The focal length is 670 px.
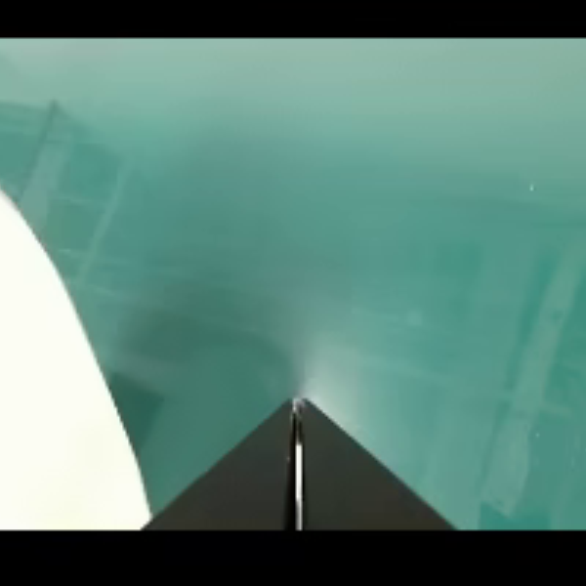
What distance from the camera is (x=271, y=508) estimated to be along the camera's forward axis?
11.3 cm

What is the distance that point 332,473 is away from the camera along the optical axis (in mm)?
122

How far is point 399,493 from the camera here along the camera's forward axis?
0.367 feet

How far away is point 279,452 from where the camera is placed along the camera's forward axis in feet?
0.433

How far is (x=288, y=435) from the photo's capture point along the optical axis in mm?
142

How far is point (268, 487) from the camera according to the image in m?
0.117
